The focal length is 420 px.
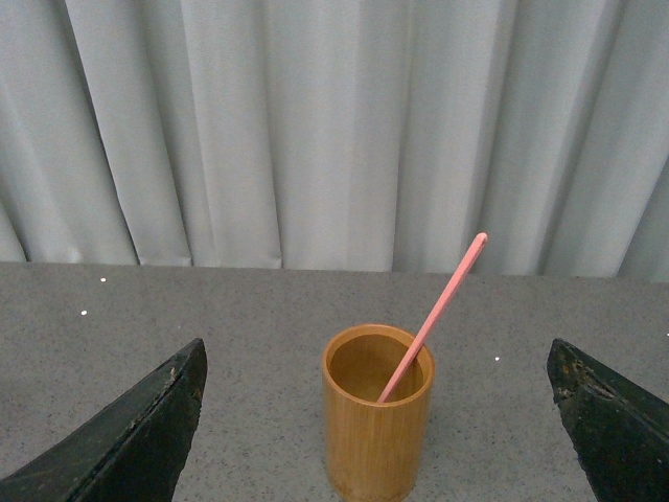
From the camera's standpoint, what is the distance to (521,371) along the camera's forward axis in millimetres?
465

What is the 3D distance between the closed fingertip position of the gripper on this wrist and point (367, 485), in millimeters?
270

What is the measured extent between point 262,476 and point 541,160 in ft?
1.69

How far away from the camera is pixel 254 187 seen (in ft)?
1.86

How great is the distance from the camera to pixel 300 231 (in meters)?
0.63

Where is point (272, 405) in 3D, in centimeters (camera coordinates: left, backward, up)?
(6.4, -42.5, -15.3)

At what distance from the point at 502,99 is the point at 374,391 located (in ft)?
1.41

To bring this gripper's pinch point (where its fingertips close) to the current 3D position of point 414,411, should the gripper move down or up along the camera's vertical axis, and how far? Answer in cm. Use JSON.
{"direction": "down", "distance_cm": 8.5}

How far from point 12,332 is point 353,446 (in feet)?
1.55

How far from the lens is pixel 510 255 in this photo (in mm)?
651

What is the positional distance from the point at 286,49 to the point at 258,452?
0.45 m

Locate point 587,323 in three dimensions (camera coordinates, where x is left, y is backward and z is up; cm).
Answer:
(-32.8, -53.5, -8.8)

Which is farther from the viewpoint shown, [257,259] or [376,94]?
[257,259]

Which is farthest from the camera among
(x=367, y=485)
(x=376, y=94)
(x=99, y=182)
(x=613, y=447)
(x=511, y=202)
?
(x=511, y=202)

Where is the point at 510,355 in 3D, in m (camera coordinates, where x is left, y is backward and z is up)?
(-0.206, -0.487, -0.116)

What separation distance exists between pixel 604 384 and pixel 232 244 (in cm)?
57.9

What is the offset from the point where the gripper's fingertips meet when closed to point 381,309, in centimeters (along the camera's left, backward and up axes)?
(-5.4, -45.9, -4.9)

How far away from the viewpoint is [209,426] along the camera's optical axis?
0.40 meters

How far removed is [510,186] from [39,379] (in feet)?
2.13

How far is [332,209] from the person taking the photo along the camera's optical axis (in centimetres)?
59.5

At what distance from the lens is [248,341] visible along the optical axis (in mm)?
505

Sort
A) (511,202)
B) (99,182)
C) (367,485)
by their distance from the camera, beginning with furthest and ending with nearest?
(511,202) > (99,182) > (367,485)

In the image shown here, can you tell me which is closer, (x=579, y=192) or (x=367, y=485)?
(x=367, y=485)

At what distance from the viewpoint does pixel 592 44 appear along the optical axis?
48.1 centimetres

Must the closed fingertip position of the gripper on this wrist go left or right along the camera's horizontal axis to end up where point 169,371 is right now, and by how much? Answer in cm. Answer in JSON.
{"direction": "left", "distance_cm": 4.1}

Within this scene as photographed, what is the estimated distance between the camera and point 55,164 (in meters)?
0.56

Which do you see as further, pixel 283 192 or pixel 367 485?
pixel 283 192
